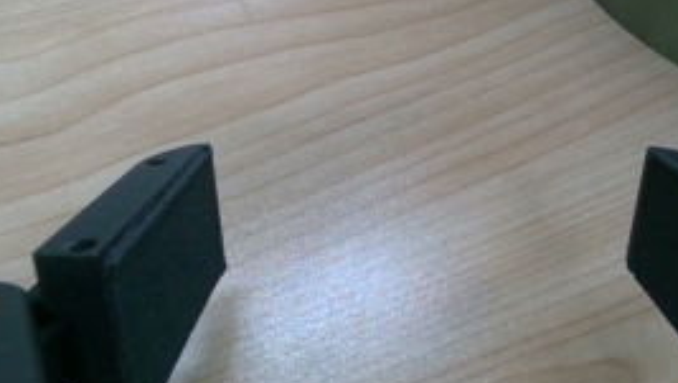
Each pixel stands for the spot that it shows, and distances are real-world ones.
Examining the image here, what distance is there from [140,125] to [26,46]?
0.135 feet

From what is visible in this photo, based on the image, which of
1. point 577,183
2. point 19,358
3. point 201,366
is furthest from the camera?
point 577,183

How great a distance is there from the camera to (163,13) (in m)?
0.164

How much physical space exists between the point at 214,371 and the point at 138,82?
0.079 m

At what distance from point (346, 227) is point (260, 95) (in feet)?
0.149

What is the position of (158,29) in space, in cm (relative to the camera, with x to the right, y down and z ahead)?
(-5.0, -4.6, 16.0)

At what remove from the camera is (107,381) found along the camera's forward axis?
7.5 cm

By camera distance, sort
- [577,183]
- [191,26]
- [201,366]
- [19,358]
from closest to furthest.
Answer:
[19,358], [201,366], [577,183], [191,26]

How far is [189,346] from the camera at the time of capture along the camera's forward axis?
11.4cm

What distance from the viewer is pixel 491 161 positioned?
14.3cm

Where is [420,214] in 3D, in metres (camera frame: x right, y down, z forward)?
(0.020, 0.006, 0.133)

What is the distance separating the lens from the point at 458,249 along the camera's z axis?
0.422 feet

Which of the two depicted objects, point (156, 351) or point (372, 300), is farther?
point (372, 300)

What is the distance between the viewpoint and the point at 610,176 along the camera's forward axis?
143mm

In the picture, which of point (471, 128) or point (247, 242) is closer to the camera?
point (247, 242)

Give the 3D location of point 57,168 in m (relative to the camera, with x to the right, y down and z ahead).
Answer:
(-0.065, -0.005, 0.134)

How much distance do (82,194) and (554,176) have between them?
0.380 ft

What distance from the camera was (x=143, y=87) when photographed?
5.86 inches

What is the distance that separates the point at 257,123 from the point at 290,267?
4.2 centimetres

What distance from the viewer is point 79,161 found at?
0.445ft

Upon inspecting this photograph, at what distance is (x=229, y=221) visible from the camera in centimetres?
13.0

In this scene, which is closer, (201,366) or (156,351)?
(156,351)

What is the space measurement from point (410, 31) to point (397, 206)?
6.3 centimetres
